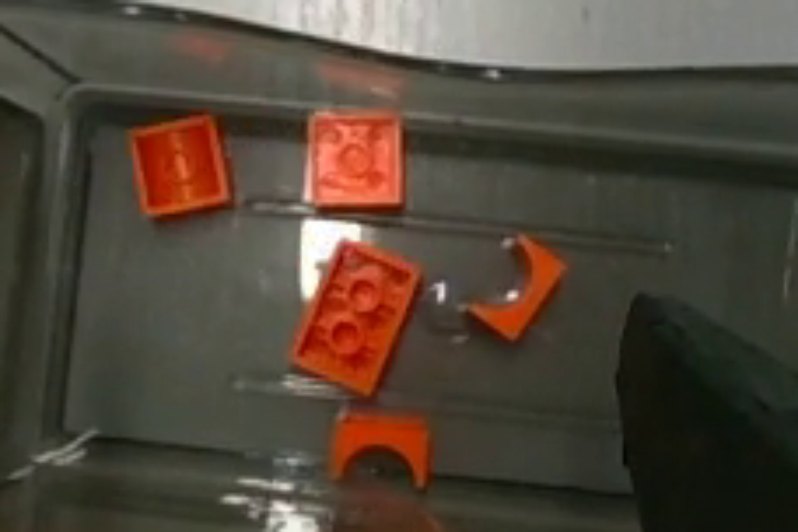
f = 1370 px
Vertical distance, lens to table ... 25cm
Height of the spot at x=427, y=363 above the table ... 0cm
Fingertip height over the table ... 10cm
